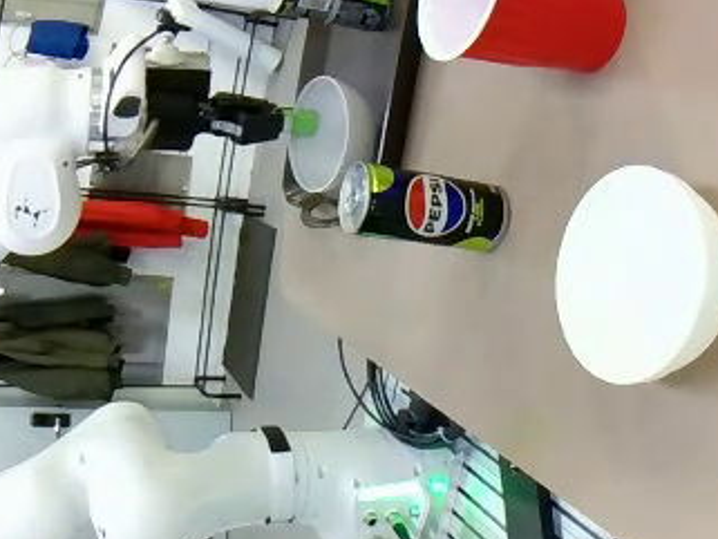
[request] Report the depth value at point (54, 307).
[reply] 381.3 centimetres
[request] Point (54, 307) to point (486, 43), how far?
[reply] 371.5 centimetres
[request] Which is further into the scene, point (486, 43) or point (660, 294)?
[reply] point (486, 43)
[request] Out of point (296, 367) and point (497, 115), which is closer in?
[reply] point (497, 115)
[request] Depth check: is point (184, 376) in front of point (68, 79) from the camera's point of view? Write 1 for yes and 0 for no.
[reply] 0
